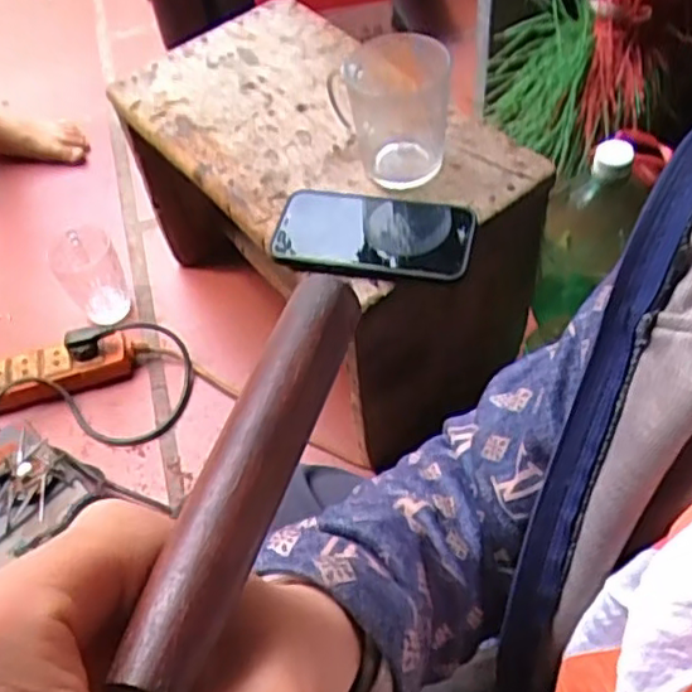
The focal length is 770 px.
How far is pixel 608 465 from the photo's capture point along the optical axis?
0.27 meters

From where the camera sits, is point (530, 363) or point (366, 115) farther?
point (366, 115)

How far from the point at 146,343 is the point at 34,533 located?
0.843ft

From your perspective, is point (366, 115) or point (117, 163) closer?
point (366, 115)

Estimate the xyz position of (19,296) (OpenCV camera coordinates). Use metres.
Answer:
(-0.405, -0.061, 0.953)

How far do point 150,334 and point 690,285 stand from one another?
2.402 feet

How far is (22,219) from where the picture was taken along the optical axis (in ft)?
3.33

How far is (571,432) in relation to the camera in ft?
0.93

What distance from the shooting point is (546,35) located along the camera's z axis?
2.724 feet

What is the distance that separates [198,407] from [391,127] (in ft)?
1.30

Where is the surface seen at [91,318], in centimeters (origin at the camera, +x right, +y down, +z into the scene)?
(-31.4, -3.4, 95.0)

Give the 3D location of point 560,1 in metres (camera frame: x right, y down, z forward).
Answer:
(0.230, -0.370, 0.820)

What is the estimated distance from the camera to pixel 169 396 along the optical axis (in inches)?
35.43

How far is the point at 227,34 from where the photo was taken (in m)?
0.75

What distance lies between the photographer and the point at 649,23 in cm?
79.6

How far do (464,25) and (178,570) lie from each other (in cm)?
115.9

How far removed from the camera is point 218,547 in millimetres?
152

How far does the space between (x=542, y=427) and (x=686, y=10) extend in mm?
719

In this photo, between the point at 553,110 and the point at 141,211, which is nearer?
the point at 553,110

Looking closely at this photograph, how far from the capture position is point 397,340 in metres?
0.68

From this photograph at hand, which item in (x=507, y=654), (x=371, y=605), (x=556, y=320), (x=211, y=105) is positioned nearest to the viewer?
(x=371, y=605)

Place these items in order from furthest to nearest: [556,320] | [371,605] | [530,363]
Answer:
[556,320]
[530,363]
[371,605]

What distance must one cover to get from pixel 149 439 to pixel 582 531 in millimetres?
661
